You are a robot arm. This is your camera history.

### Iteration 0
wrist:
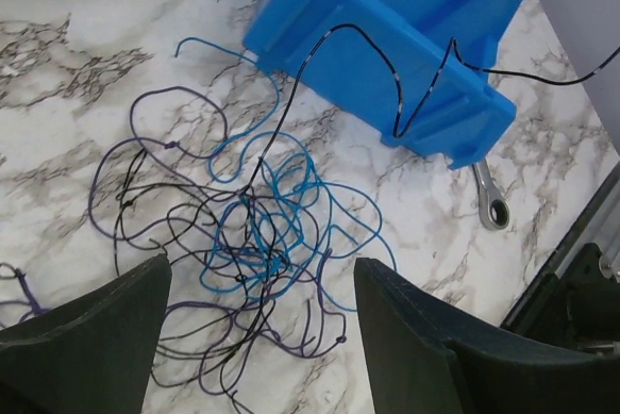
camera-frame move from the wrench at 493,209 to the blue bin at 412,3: 0.10 meters left, 0.20 meters up and 0.05 meters back

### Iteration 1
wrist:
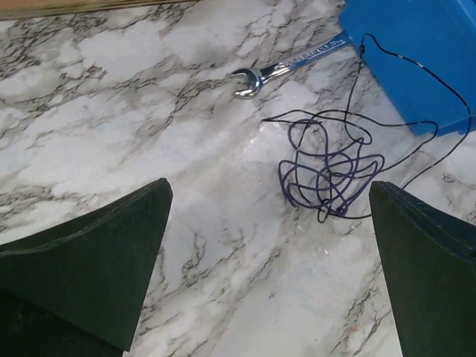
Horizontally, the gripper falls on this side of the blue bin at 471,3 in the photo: left
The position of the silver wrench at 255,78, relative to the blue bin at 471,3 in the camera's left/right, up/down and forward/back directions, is 0.13 meters left, 0.03 meters down and 0.07 meters forward.
